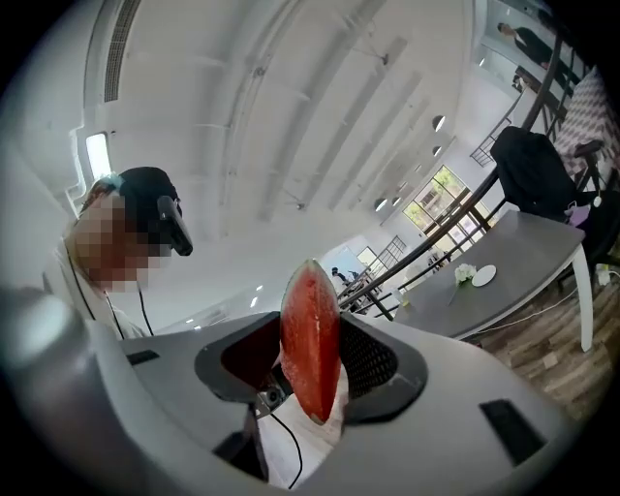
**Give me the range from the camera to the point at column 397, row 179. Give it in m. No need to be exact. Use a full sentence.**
From where the picture was taken, the point at column 397, row 179 is about 5.8 m away.

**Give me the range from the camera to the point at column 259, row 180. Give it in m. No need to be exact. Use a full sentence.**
From where the picture was taken, the point at column 259, row 180 is about 2.5 m away.

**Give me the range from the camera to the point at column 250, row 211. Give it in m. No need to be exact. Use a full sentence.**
From where the picture was taken, the point at column 250, row 211 is about 3.0 m away.

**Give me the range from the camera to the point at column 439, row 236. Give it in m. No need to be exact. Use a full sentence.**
From where the picture was taken, the point at column 439, row 236 is about 1.0 m away.

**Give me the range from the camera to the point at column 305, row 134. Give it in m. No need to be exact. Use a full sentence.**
From where the picture was taken, the point at column 305, row 134 is about 2.2 m away.

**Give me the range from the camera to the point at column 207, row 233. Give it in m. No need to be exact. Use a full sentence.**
From where the picture was taken, the point at column 207, row 233 is about 2.5 m away.

